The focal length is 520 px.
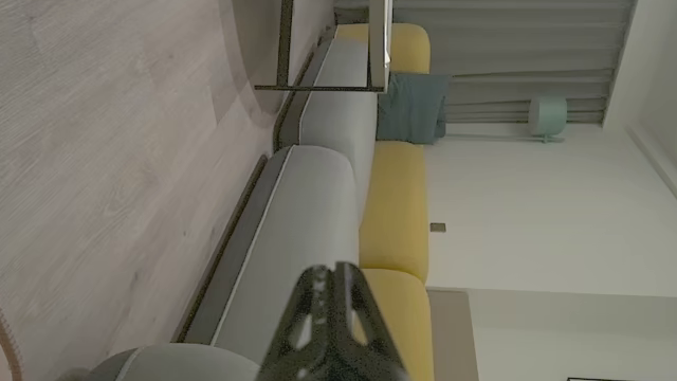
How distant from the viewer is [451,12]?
3990 millimetres

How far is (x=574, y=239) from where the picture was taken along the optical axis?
9.815ft

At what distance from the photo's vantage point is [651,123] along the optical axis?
4.15 meters

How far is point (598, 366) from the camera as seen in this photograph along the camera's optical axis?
2532mm

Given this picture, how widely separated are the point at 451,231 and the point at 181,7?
221.5 cm

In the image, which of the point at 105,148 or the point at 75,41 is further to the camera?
the point at 105,148

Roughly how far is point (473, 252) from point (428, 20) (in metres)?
2.01

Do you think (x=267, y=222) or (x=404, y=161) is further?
(x=404, y=161)

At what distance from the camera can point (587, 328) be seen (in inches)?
106.67

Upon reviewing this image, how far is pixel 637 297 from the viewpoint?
8.545 ft

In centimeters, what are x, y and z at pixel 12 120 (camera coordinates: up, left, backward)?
(9.3, 43.1, -67.9)

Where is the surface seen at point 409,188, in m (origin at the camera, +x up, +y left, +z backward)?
(0.010, -0.379, -2.767)

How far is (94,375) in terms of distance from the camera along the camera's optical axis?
29.44 inches

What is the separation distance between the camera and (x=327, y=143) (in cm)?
198.6

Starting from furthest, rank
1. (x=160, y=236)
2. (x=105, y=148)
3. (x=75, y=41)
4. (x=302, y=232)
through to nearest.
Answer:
(x=302, y=232) → (x=160, y=236) → (x=105, y=148) → (x=75, y=41)

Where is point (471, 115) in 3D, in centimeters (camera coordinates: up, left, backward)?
(62.9, -110.7, -433.5)

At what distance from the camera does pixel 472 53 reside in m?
4.11

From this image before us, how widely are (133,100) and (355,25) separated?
239.2 centimetres

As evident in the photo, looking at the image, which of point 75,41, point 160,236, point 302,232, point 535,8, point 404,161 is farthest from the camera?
point 535,8

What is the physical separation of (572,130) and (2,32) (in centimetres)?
434.9

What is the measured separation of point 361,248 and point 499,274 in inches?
35.34

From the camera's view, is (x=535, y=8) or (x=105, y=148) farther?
(x=535, y=8)

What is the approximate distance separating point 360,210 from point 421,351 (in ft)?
2.05
